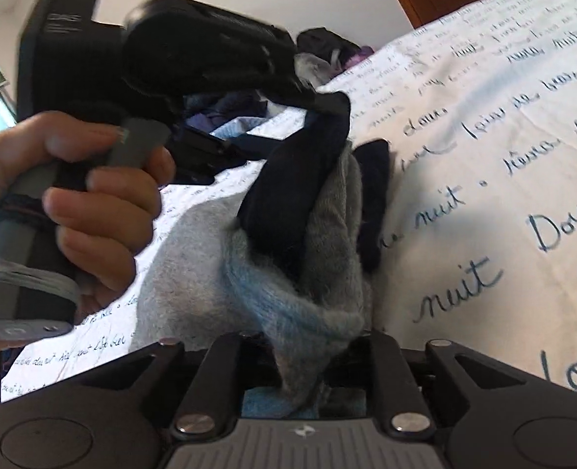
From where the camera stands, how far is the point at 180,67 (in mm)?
167

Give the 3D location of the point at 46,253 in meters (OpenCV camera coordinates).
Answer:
(-0.092, 0.007, 0.117)

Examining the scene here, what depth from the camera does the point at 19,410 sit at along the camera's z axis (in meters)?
0.049

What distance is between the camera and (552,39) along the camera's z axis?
0.860ft

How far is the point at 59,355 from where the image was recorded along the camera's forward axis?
45.5cm

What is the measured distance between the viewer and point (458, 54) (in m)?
0.386

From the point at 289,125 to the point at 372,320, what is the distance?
1.598 feet

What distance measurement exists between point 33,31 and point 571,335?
0.840ft

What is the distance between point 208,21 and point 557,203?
195mm

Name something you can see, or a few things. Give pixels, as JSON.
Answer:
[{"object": "sweater", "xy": [299, 308]}, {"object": "dark sleeve", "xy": [293, 176]}]

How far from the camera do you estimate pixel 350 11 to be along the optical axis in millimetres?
2100

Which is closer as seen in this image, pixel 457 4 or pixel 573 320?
pixel 573 320

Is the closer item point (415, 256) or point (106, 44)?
point (106, 44)

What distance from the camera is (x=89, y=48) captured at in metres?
0.139

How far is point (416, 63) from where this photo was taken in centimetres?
45.0

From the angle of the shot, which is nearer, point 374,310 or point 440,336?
point 440,336

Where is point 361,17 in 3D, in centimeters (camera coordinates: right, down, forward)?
(47.1, -145.1, 211.6)

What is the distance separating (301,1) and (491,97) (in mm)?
2346
